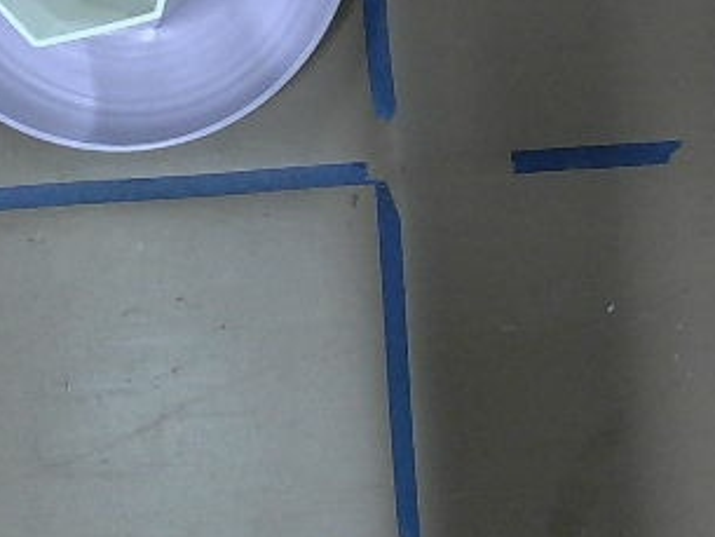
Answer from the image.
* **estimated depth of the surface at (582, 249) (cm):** 48.3
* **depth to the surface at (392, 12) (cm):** 46.4
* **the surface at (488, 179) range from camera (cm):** 47.7
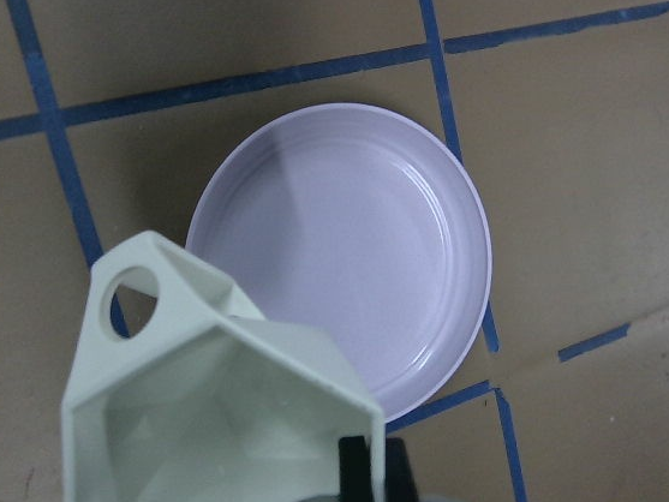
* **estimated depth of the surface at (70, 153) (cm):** 30.1
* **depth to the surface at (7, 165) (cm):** 29.2
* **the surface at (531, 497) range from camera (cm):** 42.8
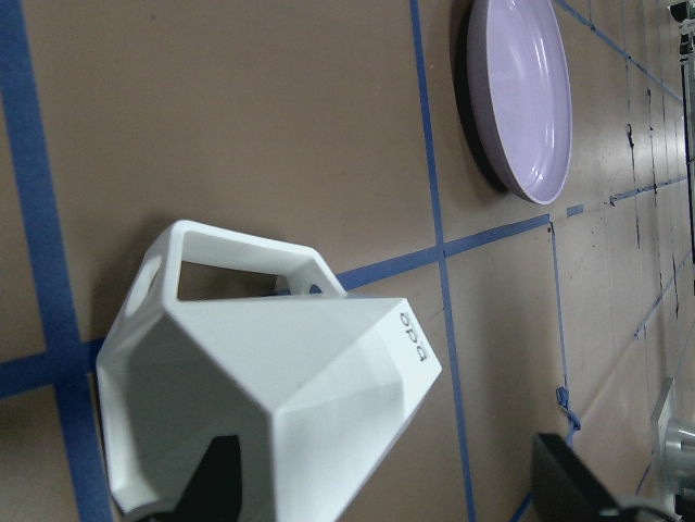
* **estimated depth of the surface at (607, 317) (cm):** 70.2
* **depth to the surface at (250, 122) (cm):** 21.3
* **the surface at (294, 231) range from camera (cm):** 23.1
